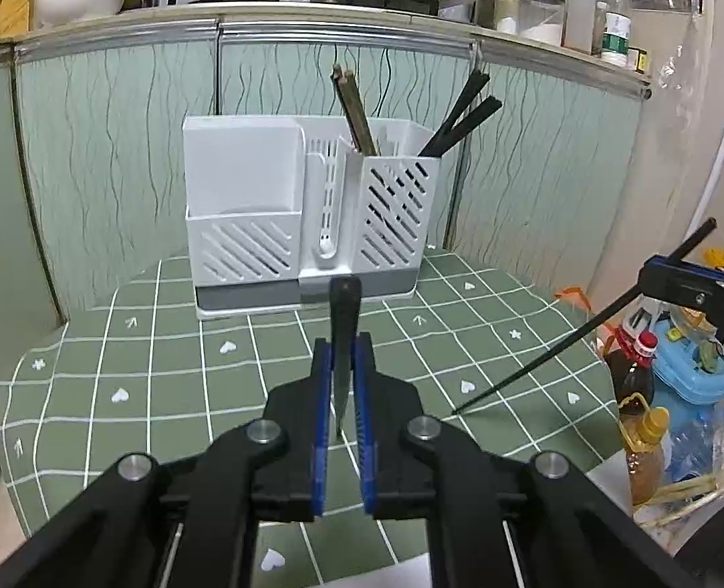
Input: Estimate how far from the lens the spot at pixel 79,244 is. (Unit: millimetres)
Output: About 736 mm
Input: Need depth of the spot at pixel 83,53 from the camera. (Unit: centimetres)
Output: About 52.1 cm
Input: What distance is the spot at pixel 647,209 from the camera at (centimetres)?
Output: About 74.3 cm
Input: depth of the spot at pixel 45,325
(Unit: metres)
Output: About 0.772 m
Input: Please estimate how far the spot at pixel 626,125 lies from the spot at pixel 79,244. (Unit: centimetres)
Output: About 122.8 cm
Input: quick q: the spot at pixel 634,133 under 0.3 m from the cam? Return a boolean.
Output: False
